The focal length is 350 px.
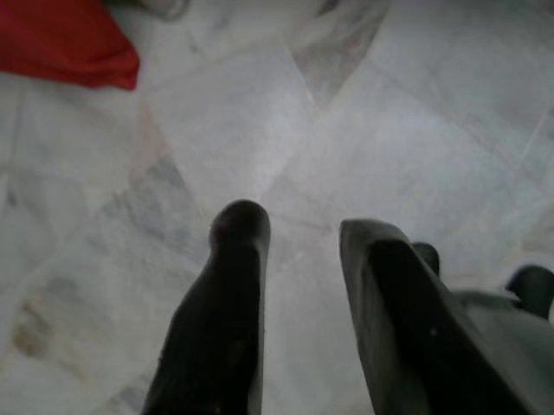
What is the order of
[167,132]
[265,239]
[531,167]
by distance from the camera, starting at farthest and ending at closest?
[167,132] > [531,167] > [265,239]

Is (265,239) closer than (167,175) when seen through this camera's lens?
Yes

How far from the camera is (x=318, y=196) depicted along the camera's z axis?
63.7 cm

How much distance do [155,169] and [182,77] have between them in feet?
0.603

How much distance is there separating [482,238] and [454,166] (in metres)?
0.131

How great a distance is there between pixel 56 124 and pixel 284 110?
0.487 meters

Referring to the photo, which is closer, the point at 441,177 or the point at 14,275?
the point at 441,177

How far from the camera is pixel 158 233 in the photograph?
68.4cm

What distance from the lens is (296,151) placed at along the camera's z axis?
25.27 inches

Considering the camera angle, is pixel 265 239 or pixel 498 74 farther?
pixel 498 74

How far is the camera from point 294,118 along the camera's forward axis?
0.642 metres

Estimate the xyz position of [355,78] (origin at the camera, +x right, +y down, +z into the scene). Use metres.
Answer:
(0.136, -0.231, 0.626)

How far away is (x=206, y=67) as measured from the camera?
666mm

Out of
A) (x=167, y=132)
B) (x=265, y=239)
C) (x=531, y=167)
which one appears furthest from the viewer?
(x=167, y=132)

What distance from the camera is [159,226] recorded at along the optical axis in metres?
0.684

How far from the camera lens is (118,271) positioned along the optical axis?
69.9 cm

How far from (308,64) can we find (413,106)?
0.201 m

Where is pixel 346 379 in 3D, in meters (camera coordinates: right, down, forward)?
(0.122, 0.313, 0.633)

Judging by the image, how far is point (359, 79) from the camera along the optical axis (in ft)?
2.052

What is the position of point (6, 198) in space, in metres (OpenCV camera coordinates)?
(-0.592, -0.019, 0.759)

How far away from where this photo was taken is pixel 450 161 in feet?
1.976

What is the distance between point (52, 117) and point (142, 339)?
0.503m

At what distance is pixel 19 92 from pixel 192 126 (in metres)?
0.433
